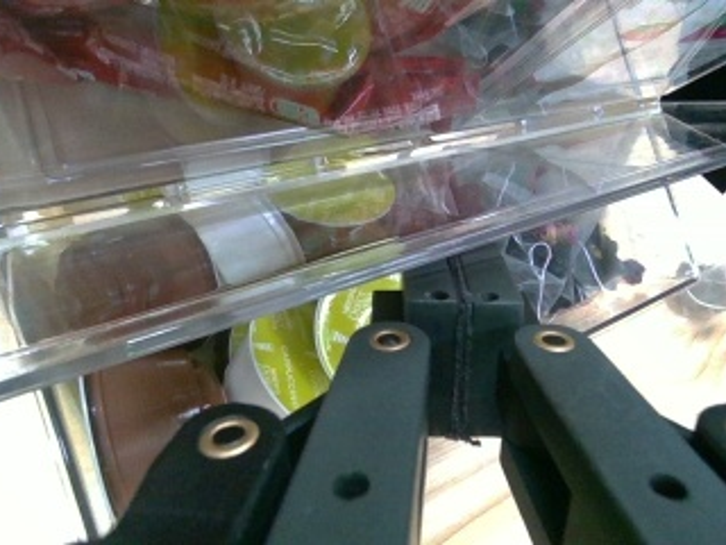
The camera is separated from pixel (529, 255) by twenty-three centimetres.
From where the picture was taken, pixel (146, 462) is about fourteen centimetres away.
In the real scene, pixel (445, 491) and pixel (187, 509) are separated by twenty centimetres, point to point.
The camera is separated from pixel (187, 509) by five centimetres.
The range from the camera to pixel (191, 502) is five centimetres.
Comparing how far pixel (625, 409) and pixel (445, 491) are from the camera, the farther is pixel (445, 491).
